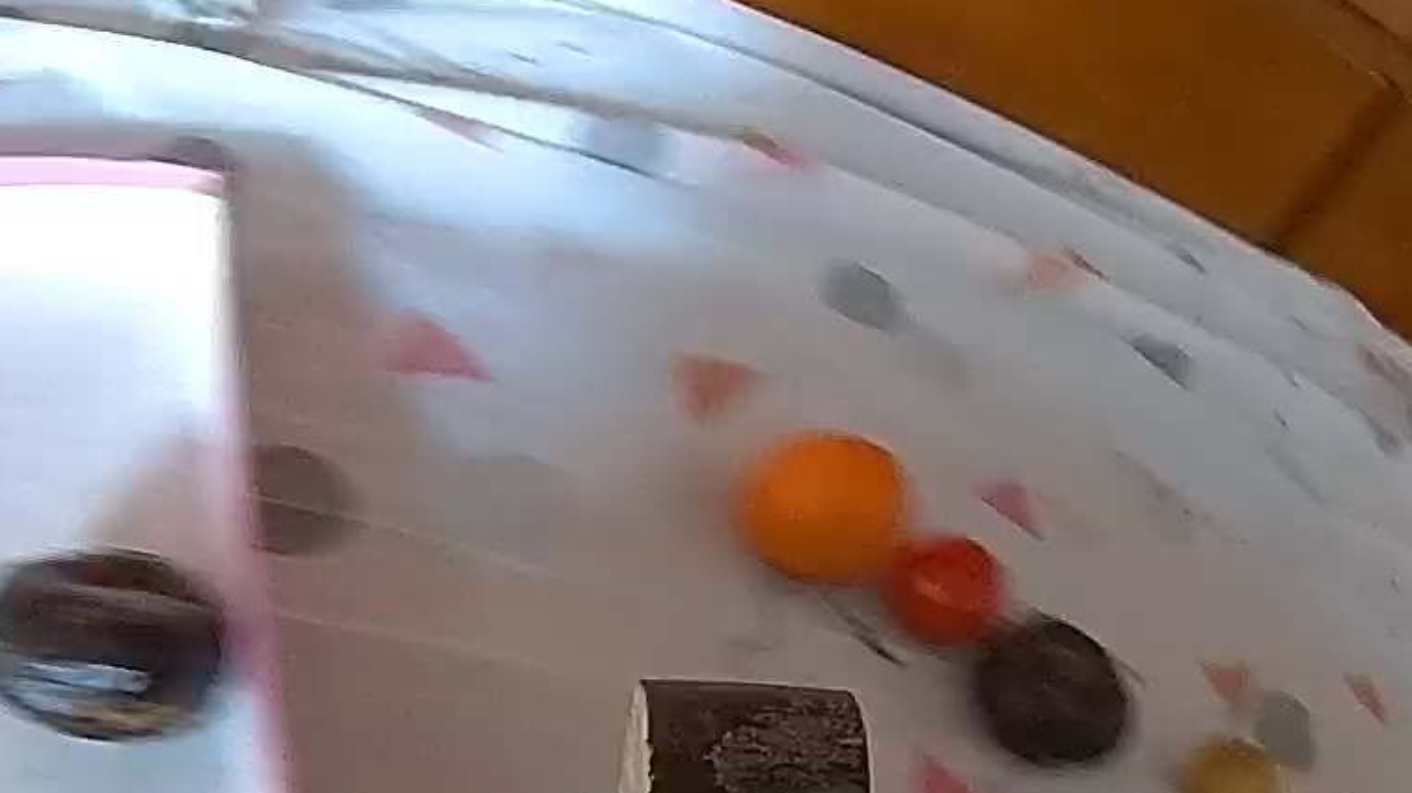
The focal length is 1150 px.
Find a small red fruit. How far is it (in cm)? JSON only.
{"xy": [949, 591], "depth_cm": 28.7}
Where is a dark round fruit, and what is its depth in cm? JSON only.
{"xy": [81, 641], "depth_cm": 15.8}
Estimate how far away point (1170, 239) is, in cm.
52.8
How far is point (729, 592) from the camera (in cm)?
27.6
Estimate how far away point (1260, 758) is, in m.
0.295
